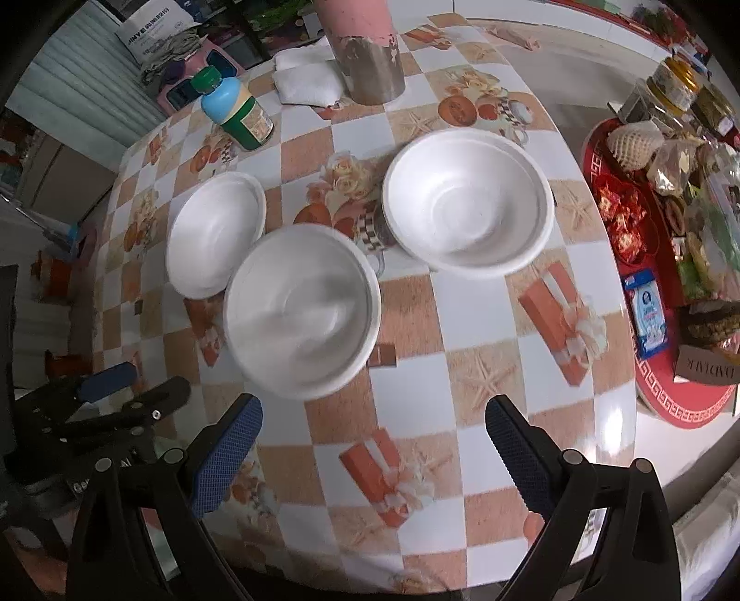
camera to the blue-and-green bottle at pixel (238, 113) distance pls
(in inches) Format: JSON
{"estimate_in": 8.6}
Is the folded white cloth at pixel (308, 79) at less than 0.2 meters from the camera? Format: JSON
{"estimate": false}
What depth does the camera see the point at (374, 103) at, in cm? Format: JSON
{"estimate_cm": 25.6}
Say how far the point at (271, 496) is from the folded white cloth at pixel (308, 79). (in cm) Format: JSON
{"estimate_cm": 46.4}
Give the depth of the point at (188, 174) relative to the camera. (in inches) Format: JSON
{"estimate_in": 12.0}
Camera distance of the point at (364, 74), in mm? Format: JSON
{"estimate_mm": 213}
